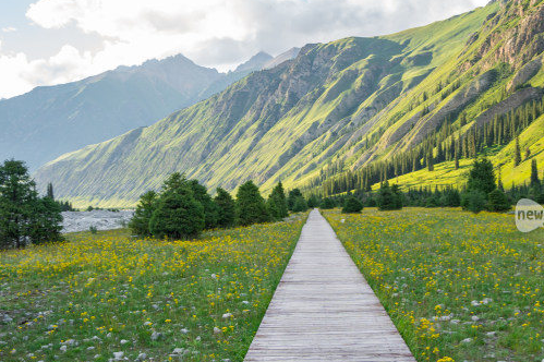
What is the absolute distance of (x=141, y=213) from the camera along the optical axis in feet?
126

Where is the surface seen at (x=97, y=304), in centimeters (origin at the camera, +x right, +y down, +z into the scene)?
(-590, 432, 1356)

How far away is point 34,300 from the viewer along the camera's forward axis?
14.6 m

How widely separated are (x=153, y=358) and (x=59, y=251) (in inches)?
779

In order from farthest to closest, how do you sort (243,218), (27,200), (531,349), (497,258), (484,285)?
(243,218), (27,200), (497,258), (484,285), (531,349)

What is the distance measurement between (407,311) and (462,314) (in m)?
1.68

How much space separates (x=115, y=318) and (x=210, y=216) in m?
27.0

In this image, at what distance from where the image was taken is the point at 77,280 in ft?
56.3

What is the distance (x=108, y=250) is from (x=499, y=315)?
2276 centimetres

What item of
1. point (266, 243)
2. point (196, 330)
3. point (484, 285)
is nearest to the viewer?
point (196, 330)

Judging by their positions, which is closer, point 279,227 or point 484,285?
point 484,285

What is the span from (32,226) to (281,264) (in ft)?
76.6

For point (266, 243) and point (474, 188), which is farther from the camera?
point (474, 188)

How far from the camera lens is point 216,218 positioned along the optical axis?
130 ft

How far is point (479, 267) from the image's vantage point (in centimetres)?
1584

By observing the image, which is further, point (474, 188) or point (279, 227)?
point (474, 188)

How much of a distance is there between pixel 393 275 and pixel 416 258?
12.1ft

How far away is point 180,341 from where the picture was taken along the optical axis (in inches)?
401

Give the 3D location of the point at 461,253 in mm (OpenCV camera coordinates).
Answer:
(10351, 3974, 19259)

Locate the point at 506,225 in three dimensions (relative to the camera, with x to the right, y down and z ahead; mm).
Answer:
(20942, 3958, 31267)

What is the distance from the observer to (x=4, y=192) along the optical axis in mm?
31925

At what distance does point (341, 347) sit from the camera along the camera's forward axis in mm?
8886

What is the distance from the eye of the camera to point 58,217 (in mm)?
34038
